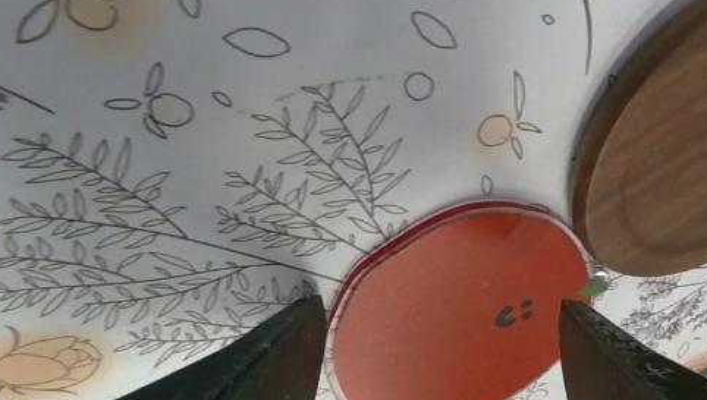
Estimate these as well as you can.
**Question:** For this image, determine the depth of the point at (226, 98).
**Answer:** 11.5 cm

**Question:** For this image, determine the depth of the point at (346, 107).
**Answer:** 12.2 cm

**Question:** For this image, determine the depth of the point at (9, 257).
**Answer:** 12.2 cm

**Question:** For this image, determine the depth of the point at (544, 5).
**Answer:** 12.0 cm

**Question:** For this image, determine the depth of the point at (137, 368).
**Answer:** 14.7 cm

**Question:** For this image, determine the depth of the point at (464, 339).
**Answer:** 16.8 cm

